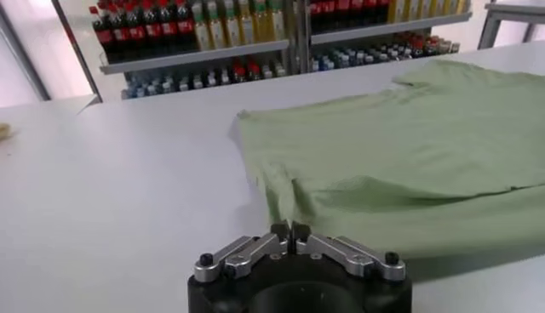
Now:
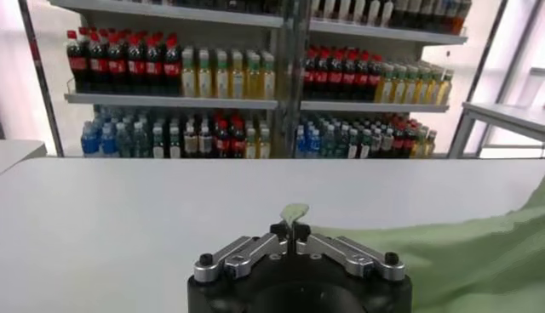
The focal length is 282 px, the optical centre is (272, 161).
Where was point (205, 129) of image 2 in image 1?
[226, 79]
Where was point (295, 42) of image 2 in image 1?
out of view
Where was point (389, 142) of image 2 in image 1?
hidden
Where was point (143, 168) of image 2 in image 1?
[174, 99]
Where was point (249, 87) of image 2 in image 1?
[259, 30]
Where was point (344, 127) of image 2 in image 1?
[359, 55]
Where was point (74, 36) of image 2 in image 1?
[96, 12]
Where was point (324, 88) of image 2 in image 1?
[333, 17]
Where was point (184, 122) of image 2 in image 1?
[205, 76]
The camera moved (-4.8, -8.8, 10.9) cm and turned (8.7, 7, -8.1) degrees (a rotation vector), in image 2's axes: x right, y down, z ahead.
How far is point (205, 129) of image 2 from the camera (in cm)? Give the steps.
In image 1: (226, 79)
Lens distortion: small
With the camera's turn undone = (226, 79) rotated by (-8.7, -7, 8.1) degrees = (201, 114)
Disparity in y = 114 - 129 = -15 px
Pixels from centre = 114 - 161 = -47 px
Depth = (focal length * move down - pixels from centre * move ahead) / disparity = (282 * (-8.8) - (-47) * 10.9) / (-15) = (-2481.6 - (-512.3)) / (-15) = -1969.3 / (-15) = 131.3 cm
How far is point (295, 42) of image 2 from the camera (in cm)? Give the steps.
In image 1: out of view, so can't triangulate
Depth by eye ≈ 113.8 cm
